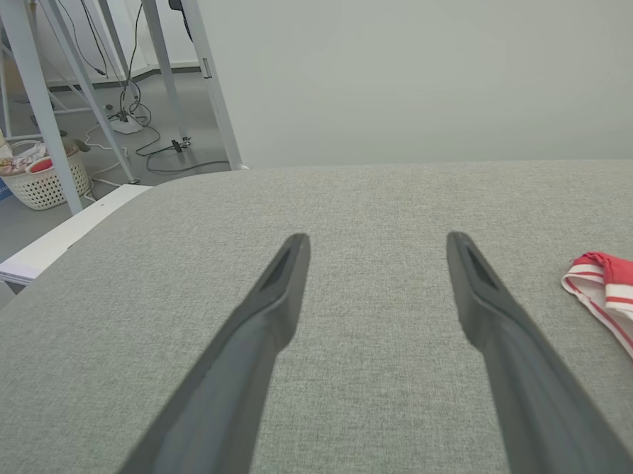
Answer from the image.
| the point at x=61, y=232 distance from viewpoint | 794 mm |
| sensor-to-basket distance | 1229 mm |
